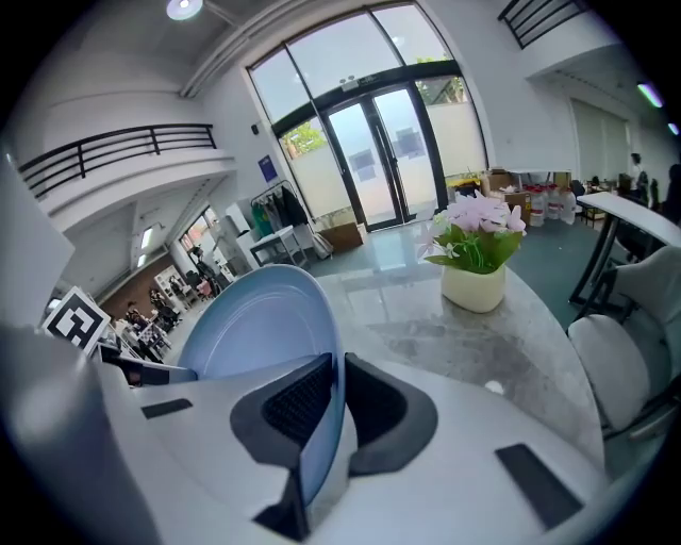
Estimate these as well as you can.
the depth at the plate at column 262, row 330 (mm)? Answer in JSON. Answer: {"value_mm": 166}
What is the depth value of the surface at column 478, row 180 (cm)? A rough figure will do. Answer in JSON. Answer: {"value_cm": 178}
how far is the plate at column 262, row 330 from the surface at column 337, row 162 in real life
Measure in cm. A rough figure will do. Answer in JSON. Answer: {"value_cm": 304}
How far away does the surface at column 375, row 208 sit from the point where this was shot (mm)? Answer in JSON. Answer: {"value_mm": 2749}
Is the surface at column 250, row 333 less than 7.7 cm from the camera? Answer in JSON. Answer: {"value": false}
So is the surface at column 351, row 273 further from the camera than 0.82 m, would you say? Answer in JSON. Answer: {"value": false}
